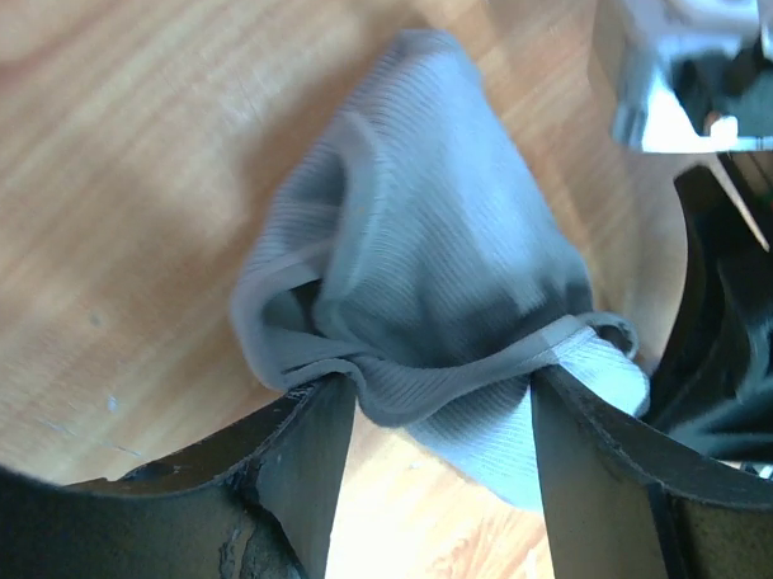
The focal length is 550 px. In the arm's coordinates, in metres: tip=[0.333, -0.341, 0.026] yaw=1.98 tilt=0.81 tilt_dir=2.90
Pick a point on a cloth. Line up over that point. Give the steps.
Cloth: at (414, 288)
Where the gripper would land: (440, 368)
Gap right in the image ≈ -0.008 m
Gap up in the image ≈ 0.023 m
Image right, in the arm's axes = (cos(yaw), sin(yaw)) = (cos(1.98), sin(1.98)) = (-0.398, 0.917)
Image up, in the arm's axes = (-sin(yaw), cos(yaw)) = (-0.917, -0.398)
Move = gap right * image right + gap up * image up = -0.008 * (-0.398, 0.917) + 0.023 * (-0.917, -0.398) = (-0.018, -0.016) m
Target = tip + move = (0.333, -0.341) + (-0.018, -0.016) = (0.315, -0.357) m
Distance to move = sqrt((-0.018)^2 + (-0.016)^2) = 0.024 m
Lined up to begin with (within 0.02 m)? 0.024 >= 0.02, so no
